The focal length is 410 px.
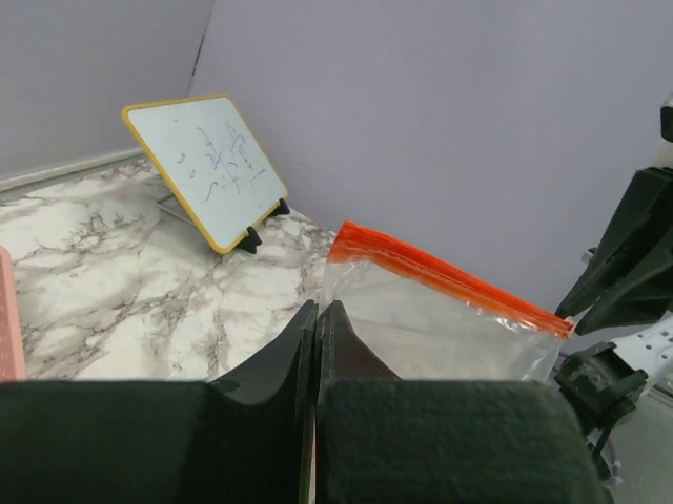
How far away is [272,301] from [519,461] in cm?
52.9

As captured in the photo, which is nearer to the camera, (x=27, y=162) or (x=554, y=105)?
(x=27, y=162)

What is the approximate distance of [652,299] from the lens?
11.92 inches

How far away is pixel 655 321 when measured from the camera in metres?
0.307

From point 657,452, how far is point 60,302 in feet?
2.882

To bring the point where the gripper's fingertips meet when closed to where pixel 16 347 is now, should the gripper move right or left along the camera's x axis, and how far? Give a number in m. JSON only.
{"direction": "left", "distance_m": 0.227}

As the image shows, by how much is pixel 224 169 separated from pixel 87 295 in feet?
0.917

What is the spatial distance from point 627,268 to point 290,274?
16.84 inches

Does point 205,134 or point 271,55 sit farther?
point 271,55

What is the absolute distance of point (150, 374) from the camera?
0.378 metres

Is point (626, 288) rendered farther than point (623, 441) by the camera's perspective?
No

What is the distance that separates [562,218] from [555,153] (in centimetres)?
11.9

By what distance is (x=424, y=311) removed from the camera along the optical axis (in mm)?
181

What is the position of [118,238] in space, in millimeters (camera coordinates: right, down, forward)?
(-275, -23, 506)

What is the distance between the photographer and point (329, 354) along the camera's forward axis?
0.304 feet

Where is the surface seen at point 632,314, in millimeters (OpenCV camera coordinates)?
(219, 43, 306)

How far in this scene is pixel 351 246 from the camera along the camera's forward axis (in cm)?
15.2

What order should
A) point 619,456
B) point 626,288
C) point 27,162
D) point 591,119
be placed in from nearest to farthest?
point 626,288, point 27,162, point 619,456, point 591,119

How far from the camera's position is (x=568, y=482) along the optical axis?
2.8 cm

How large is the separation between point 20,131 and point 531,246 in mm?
805

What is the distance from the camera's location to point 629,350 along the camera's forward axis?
0.509 m

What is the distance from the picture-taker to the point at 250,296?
21.04 inches

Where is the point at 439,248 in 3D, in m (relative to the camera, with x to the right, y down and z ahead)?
(0.193, -0.018, 0.806)

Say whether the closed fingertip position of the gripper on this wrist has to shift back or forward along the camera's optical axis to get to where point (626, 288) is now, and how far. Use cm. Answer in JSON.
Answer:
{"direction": "forward", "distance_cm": 12.9}

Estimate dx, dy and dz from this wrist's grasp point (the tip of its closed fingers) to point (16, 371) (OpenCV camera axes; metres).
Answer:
(-0.221, 0.062, 0.138)

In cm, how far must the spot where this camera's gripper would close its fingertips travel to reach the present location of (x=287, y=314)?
39.8

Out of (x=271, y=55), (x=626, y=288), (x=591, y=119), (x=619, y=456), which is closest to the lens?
(x=626, y=288)
